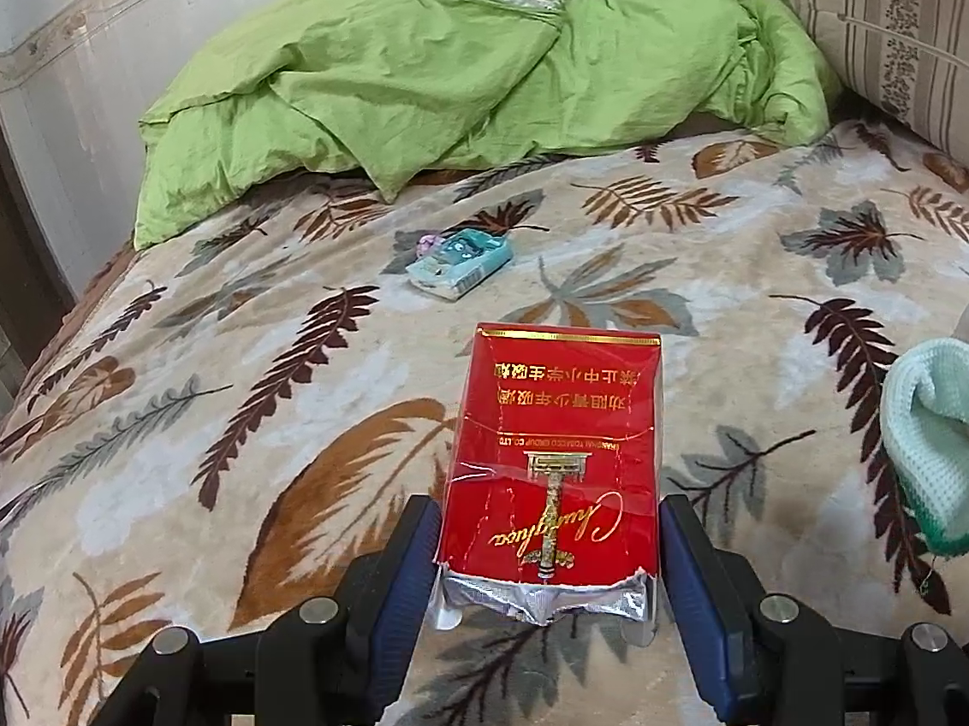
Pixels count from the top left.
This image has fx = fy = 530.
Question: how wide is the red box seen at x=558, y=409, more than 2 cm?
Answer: Yes.

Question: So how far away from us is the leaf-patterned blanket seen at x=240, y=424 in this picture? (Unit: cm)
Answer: ~31 cm.

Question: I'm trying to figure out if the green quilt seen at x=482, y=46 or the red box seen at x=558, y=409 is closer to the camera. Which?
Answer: The red box.

